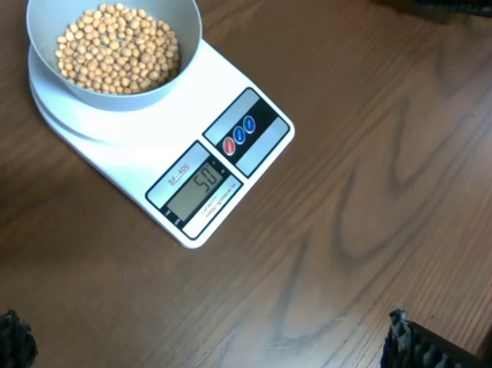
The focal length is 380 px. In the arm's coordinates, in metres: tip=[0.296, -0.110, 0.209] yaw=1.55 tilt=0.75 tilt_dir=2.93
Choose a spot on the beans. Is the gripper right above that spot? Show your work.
Beans: pixel (118, 46)
Going straight down, the gripper lands at: (163, 322)
Gap right in the image ≈ -0.046 m
Gap up in the image ≈ 0.208 m
Image right, in the arm's axes = (cos(yaw), sin(yaw)) = (cos(1.55), sin(1.55)) = (0.021, 1.000)
Image up, in the arm's axes = (-sin(yaw), cos(yaw)) = (-1.000, 0.021)
Move = gap right × image right + gap up × image up = -0.046 × (0.021, 1.000) + 0.208 × (-1.000, 0.021) = (-0.209, -0.042) m
Target = tip + move = (0.296, -0.110) + (-0.209, -0.042) = (0.087, -0.152) m
Length of the move = √((-0.209)² + (-0.042)²) = 0.213 m
Lined up (within 0.02 m)? 0.213 ≥ 0.02, so no
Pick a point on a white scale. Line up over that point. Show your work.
White scale: pixel (127, 151)
Going straight down, the gripper lands at: (163, 322)
Gap right in the image ≈ -0.035 m
Gap up in the image ≈ 0.133 m
Image right, in the arm's axes = (cos(yaw), sin(yaw)) = (cos(1.55), sin(1.55)) = (0.021, 1.000)
Image up, in the arm's axes = (-sin(yaw), cos(yaw)) = (-1.000, 0.021)
Move = gap right × image right + gap up × image up = -0.035 × (0.021, 1.000) + 0.133 × (-1.000, 0.021) = (-0.134, -0.032) m
Target = tip + move = (0.296, -0.110) + (-0.134, -0.032) = (0.162, -0.142) m
Length of the move = √((-0.134)² + (-0.032)²) = 0.138 m
Lined up before the move (within 0.02 m)? 0.138 ≥ 0.02, so no
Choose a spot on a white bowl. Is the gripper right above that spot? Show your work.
White bowl: pixel (183, 28)
Going straight down, the gripper lands at: (163, 322)
Gap right in the image ≈ 0.003 m
Gap up in the image ≈ 0.223 m
Image right, in the arm's axes = (cos(yaw), sin(yaw)) = (cos(1.55), sin(1.55)) = (0.021, 1.000)
Image up, in the arm's axes = (-sin(yaw), cos(yaw)) = (-1.000, 0.021)
Move = gap right × image right + gap up × image up = 0.003 × (0.021, 1.000) + 0.223 × (-1.000, 0.021) = (-0.223, 0.008) m
Target = tip + move = (0.296, -0.110) + (-0.223, 0.008) = (0.073, -0.102) m
Length of the move = √((-0.223)² + 0.008²) = 0.223 m
Lined up (within 0.02 m)? 0.223 ≥ 0.02, so no
